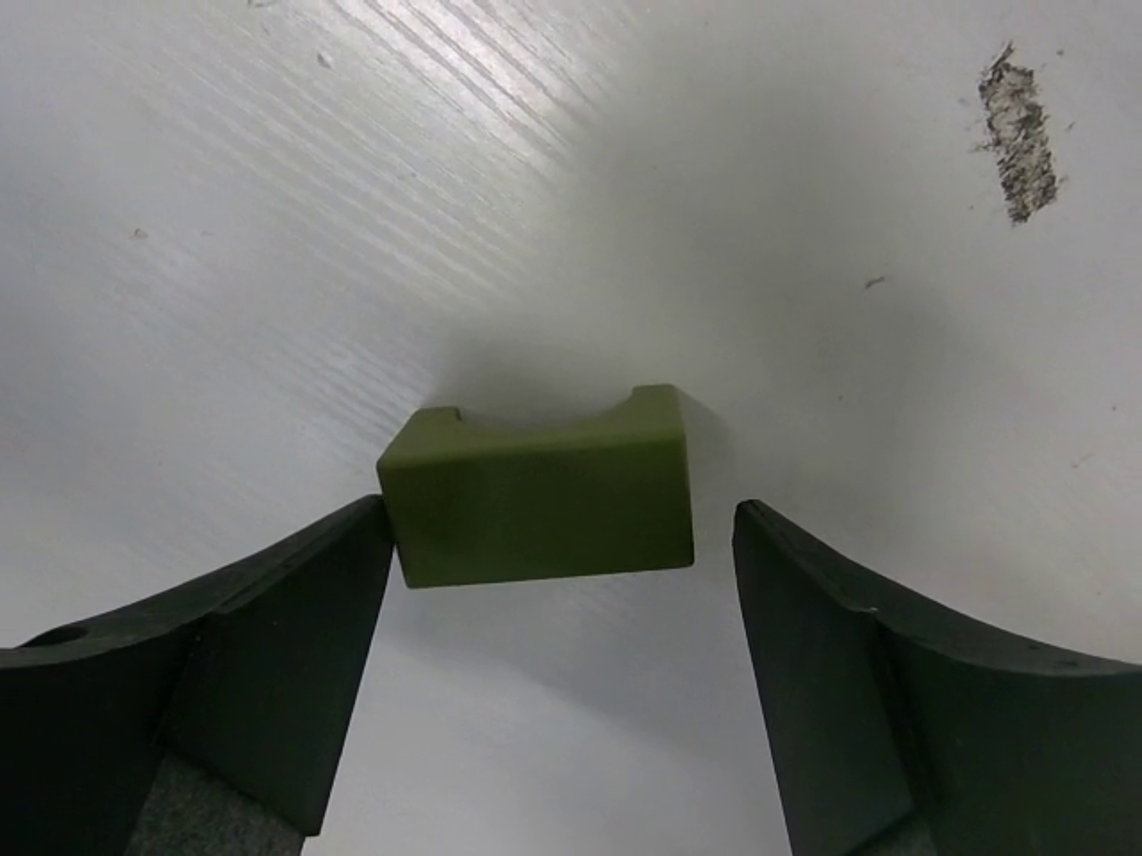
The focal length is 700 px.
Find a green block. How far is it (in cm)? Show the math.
Position in the image: (589, 498)
Opposite edges: (387, 505), (687, 474)
Apparent size = sqrt((687 - 387)^2 + (505 - 474)^2) = 302 px
Actual size: about 5.8 cm
Distance from the camera = focal length * actual size / apparent size = 700 * 5.8 / 302 = 13.4 cm
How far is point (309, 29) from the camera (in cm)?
13.3
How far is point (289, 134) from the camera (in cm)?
14.0
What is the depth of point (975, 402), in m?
0.154
